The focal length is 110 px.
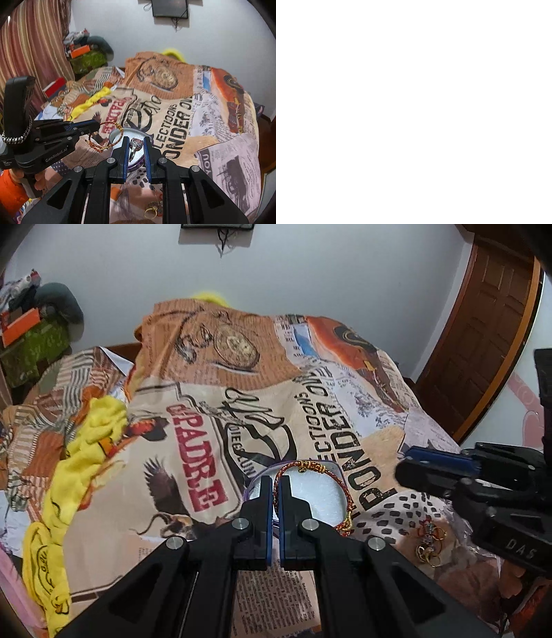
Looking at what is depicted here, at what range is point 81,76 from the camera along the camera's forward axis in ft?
4.96

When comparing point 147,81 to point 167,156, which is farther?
point 147,81

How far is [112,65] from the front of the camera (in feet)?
5.42

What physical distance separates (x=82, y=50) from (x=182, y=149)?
153.7 centimetres

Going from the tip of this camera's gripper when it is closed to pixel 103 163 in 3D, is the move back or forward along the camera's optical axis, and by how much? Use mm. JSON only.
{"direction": "back", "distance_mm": 56}

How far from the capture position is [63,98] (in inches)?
28.82

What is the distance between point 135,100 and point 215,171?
15.38 inches

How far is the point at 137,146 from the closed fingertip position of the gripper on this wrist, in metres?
0.008

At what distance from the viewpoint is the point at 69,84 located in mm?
844

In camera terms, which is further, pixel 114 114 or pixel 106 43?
pixel 106 43

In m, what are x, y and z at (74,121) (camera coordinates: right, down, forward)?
(-0.213, 0.026, 0.337)

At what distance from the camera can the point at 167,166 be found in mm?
70

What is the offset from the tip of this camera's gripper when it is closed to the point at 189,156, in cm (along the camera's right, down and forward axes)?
(10.7, 4.6, 4.6)

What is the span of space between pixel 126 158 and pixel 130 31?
1.52 meters

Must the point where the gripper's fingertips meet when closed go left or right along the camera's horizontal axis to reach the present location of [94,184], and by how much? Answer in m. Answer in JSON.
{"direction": "left", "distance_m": 0.027}

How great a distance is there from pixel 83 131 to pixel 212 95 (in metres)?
0.46

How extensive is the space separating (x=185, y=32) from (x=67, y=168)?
56.50 inches

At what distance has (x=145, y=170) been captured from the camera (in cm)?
18.9

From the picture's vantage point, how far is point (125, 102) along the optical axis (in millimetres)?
350

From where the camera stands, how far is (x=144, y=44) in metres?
1.18

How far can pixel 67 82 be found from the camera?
87.1 cm

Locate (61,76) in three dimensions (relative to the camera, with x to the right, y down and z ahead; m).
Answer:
(-1.213, -0.618, 1.372)

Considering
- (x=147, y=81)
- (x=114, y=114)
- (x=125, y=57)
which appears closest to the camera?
(x=114, y=114)

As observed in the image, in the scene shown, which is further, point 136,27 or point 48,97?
point 136,27

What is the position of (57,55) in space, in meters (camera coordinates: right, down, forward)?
(-1.226, -0.931, 1.177)

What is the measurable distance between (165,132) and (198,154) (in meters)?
0.10

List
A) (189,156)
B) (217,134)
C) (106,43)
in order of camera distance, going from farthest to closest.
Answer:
(106,43)
(217,134)
(189,156)
